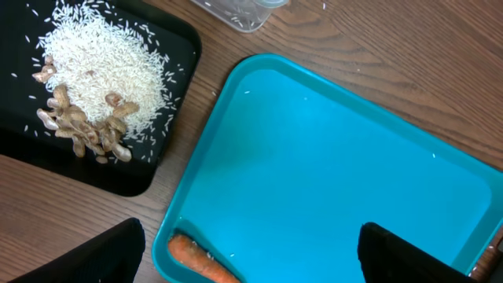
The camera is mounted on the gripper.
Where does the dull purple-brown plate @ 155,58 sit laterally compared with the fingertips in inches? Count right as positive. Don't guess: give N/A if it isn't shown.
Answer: N/A
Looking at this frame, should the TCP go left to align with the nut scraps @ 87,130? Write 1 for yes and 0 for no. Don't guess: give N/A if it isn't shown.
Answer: 1
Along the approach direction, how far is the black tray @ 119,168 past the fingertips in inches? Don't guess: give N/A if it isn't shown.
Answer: 7.1
